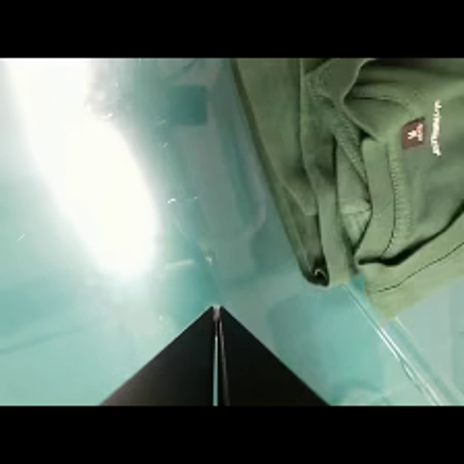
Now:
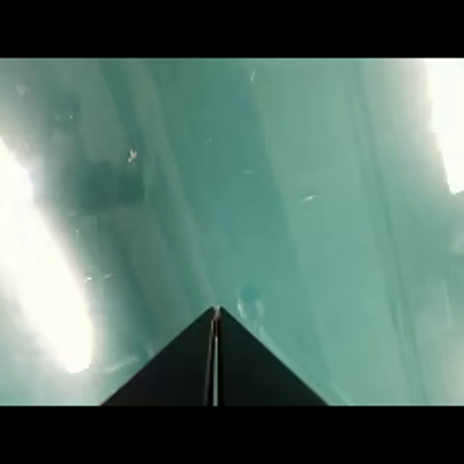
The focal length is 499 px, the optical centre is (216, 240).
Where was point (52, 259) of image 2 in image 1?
[131, 180]
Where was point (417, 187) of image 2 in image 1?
out of view
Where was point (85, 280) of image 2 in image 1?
[165, 205]
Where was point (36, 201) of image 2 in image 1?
[117, 113]
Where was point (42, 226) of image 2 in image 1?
[122, 142]
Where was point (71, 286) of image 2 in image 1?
[149, 210]
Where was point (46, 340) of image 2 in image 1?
[120, 264]
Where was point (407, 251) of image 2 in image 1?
out of view
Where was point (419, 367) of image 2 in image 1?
out of view
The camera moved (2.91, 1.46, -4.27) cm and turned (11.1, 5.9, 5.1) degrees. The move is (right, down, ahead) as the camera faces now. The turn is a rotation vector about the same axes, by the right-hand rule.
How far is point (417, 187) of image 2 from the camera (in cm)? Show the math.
Match in image 1: out of view, so can't triangulate
Depth ≈ 41.2 cm
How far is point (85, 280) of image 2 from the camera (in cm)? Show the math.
Match in image 1: (165, 205)
Lens distortion: small
Corrected for the turn = (165, 205) rotated by (-11.1, -5.9, -5.1) degrees = (113, 309)
Shift in y = 309 - 280 = 29 px
Pixels from centre = 309 - 240 = 69 px
Depth = (focal length · move down - pixels from centre · move ahead) / shift = (499 · 1.46 - 69 · (-4.27)) / 29 = (728.54 - (-294.63)) / 29 = 1023.17 / 29 = 35.3 cm
